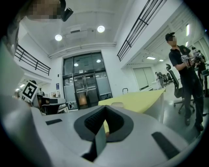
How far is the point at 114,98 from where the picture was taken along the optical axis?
3.830ft

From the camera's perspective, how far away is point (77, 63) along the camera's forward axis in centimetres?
377.3

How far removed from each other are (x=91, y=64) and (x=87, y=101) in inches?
117.56

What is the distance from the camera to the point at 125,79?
11.904 ft

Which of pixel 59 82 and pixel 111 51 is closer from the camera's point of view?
pixel 59 82

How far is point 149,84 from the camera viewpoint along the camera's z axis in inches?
155.79

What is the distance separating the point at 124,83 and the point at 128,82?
14.04 inches

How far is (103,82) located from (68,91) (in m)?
2.795

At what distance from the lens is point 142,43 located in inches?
56.91

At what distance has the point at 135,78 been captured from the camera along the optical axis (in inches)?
146.79

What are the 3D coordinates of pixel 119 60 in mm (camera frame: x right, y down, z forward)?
(1198, -1843, 3911)

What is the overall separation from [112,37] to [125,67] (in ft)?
9.077

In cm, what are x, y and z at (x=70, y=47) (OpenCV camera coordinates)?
(-290.7, -292.3, 312.3)

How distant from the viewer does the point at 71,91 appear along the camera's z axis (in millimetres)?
3281

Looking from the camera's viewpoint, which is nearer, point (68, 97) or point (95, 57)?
point (68, 97)

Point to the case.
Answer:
(117, 104)

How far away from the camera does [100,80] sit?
3.727 m
